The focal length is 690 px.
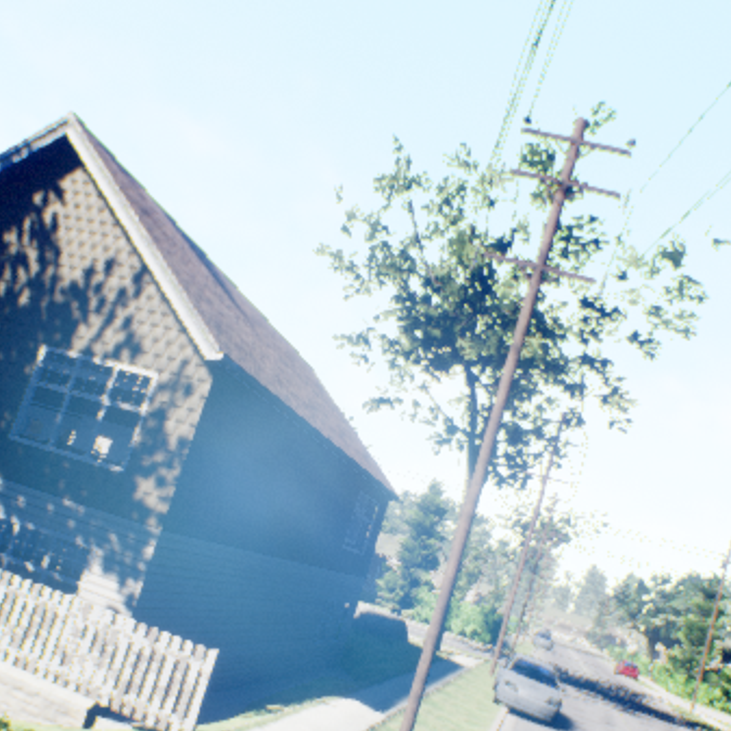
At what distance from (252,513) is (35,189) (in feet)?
28.4

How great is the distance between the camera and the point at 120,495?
12947 millimetres

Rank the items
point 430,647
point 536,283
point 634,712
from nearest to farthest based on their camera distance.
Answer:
point 430,647 < point 536,283 < point 634,712

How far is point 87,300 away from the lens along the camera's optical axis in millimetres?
14708

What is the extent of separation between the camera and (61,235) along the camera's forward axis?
15.5 metres

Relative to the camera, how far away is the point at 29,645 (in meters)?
9.69

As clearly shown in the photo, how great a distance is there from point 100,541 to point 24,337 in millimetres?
4898

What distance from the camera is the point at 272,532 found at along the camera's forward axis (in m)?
17.2

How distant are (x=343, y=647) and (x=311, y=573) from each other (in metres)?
6.76

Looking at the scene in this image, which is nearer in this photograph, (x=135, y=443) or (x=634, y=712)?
(x=135, y=443)

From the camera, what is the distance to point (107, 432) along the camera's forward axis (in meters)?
31.2

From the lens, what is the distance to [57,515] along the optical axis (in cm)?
1315

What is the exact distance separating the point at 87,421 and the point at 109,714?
2171cm

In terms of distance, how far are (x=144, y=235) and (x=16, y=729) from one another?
951 centimetres

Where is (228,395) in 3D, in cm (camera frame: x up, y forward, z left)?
(-70, 1397, 276)

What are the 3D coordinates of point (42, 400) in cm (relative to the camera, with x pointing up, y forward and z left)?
(-175, 3114, 1456)

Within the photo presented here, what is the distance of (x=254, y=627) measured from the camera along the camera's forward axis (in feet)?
56.6

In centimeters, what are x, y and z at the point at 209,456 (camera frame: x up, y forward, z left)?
(-189, 1367, 313)

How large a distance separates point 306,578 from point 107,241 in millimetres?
10876

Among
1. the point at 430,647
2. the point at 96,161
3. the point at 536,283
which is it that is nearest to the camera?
the point at 430,647

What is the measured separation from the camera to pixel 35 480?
13.5 m

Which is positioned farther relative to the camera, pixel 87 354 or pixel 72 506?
pixel 87 354

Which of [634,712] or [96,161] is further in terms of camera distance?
[634,712]
